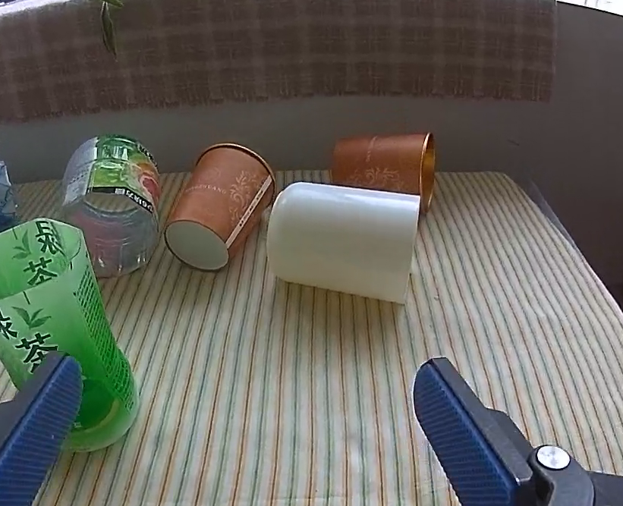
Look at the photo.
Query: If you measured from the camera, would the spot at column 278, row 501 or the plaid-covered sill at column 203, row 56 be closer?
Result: spot at column 278, row 501
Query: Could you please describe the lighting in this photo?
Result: Soft, fairly dim indoor light
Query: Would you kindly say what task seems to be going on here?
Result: A gripper seems to be about to pick up or sort the containers on the table.
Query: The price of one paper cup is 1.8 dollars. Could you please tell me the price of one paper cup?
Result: One paper cup costs 1.8 dollars.
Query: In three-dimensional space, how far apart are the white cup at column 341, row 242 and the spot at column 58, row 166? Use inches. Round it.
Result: 16
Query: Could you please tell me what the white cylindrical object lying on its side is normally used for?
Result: Holding drinks
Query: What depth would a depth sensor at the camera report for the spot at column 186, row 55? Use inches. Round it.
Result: 18
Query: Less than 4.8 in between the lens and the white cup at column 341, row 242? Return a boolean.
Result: False
